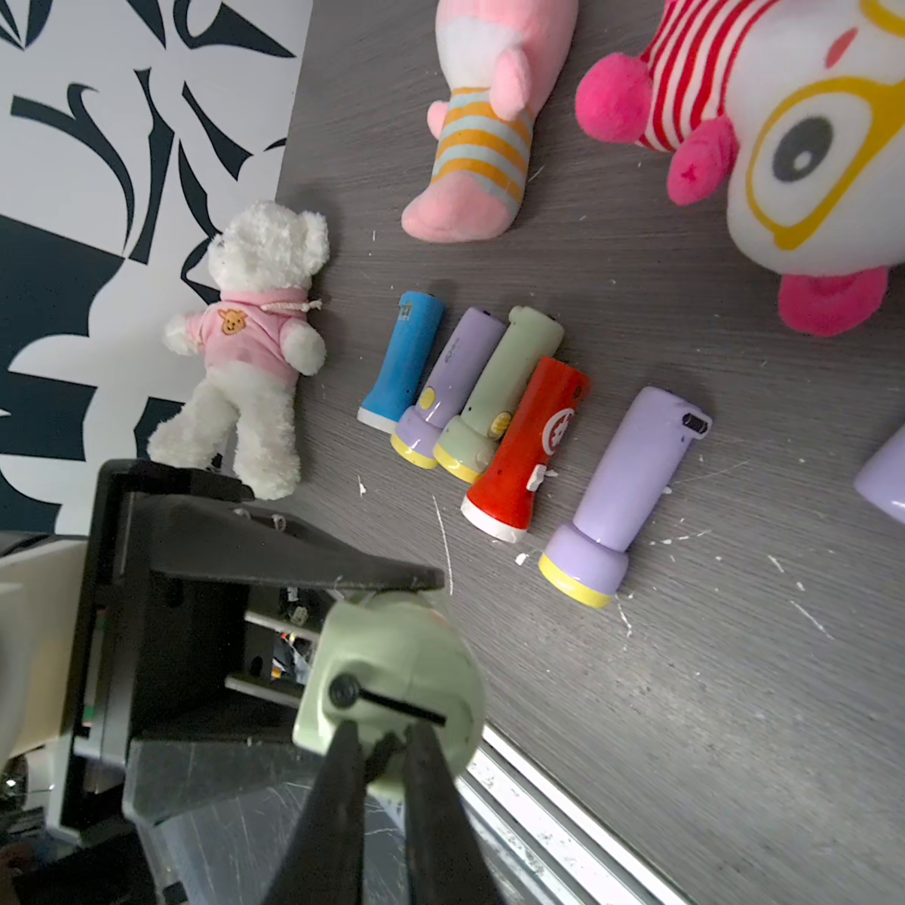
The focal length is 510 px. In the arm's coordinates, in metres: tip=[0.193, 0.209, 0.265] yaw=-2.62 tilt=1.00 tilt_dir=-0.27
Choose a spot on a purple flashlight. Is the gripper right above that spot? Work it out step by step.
Purple flashlight: pixel (585, 557)
Spot straight below the gripper: (399, 745)
Error right in the image ≈ -0.074 m (measured in the arm's xy plane; from this camera angle, the point appears right of the landing spot)
Error up in the image ≈ 0.031 m
Image right, in the arm's axes = (cos(yaw), sin(yaw)) = (cos(-2.62), sin(-2.62)) = (-0.867, -0.498)
Image up, in the arm's axes = (-sin(yaw), cos(yaw)) = (0.498, -0.867)
Move = error right × image right + error up × image up = -0.074 × (-0.867, -0.498) + 0.031 × (0.498, -0.867) = (0.080, 0.010) m
New position = tip + move = (0.193, 0.209) + (0.080, 0.010) = (0.273, 0.219) m
Length of the move = √(0.080² + 0.010²) = 0.081 m
Lined up (within 0.02 m)? 0.081 ≥ 0.02, so no
